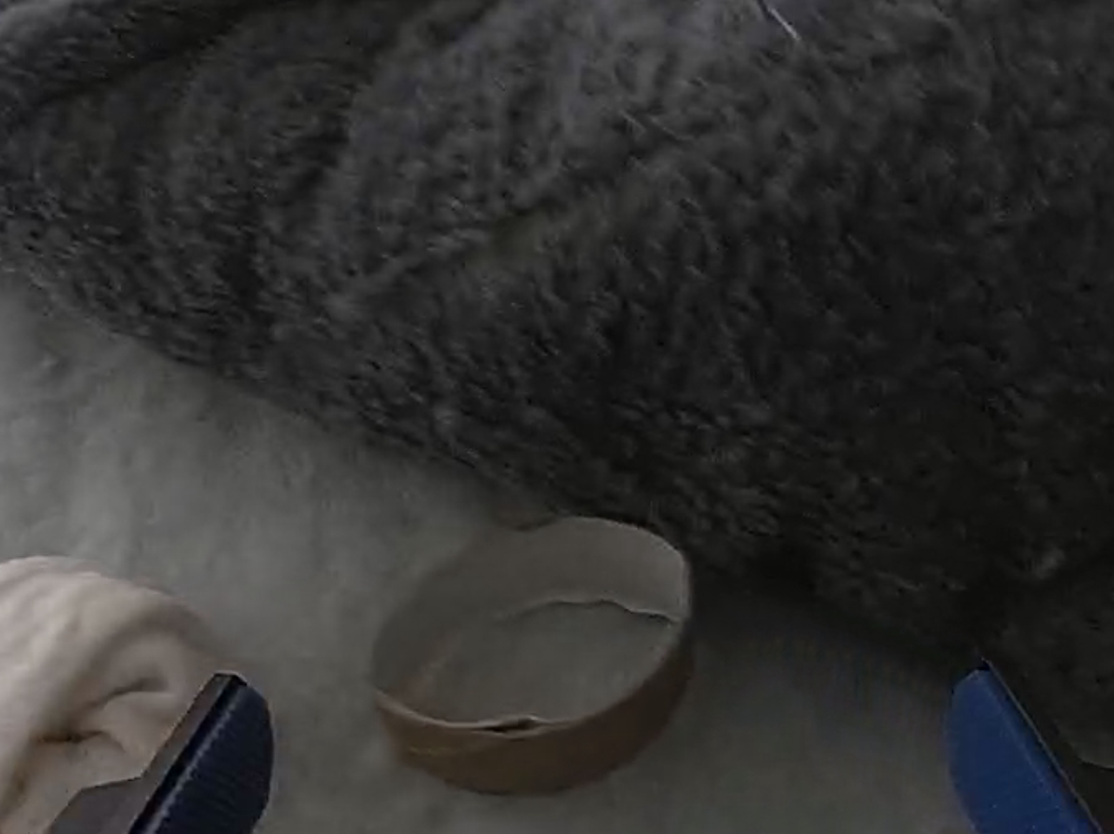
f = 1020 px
Before grasping, the arm should get the wad into the image centre. Should the camera yaw left or right?
=> left
Suppose the picture is reflected across a vertical line. Would the wad then sit to the left or right of the tape roll?
=> right
